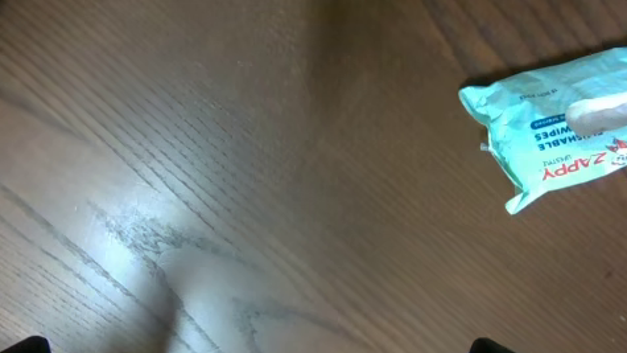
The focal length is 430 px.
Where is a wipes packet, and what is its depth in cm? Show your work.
Location: (603, 95)
Endpoints: (567, 62), (601, 175)
Span in the image = √((601 − 567)² + (175 − 62)²) = 118 px
Real span ≈ 6.9 cm
Depth = focal length × real span / span in the image = 430 × 6.9 / 118 = 25.1 cm
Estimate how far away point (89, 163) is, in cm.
28.6
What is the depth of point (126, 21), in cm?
26.1
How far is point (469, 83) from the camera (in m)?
0.267
